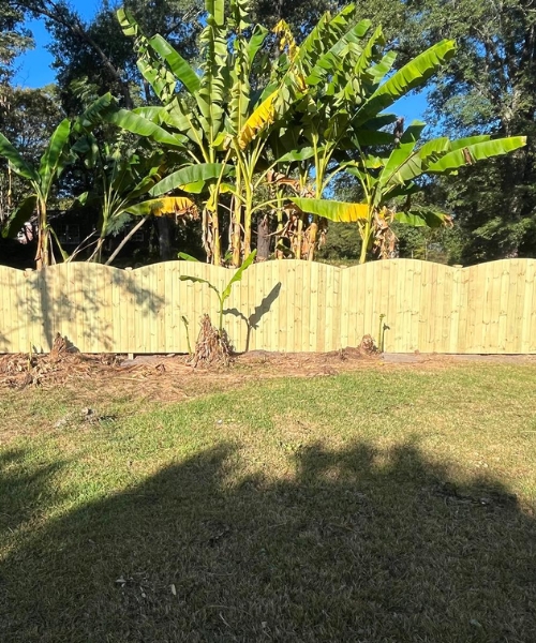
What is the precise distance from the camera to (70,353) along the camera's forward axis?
26.8 feet

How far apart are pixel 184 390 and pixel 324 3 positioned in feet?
56.7

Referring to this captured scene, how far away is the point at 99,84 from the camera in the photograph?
18.3m

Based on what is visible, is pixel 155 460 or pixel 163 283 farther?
pixel 163 283

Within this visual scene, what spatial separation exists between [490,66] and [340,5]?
20.5 ft

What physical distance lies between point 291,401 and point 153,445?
1949 mm

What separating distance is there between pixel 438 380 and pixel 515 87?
526 inches

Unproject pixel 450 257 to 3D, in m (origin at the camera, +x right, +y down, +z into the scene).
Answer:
(9.21, -3.21, 25.38)

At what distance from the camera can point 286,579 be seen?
8.55 feet

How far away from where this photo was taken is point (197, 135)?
10039mm

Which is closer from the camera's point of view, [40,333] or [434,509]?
[434,509]

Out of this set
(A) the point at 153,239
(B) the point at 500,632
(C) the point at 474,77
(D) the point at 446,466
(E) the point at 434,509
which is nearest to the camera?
(B) the point at 500,632

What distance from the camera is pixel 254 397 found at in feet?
20.2

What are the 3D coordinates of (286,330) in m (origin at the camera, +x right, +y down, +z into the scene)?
(0.33, 0.16, 8.94)

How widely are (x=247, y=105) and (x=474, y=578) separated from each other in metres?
8.53

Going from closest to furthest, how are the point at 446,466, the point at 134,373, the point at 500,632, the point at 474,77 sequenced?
the point at 500,632 < the point at 446,466 < the point at 134,373 < the point at 474,77

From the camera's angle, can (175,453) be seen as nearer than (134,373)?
Yes

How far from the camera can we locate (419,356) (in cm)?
891

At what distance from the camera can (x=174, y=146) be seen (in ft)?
34.0

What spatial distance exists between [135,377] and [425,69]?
289 inches

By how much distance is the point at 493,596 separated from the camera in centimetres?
246

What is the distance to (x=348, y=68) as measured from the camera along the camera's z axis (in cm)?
880

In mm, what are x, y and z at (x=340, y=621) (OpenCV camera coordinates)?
(332, 1375, 2312)
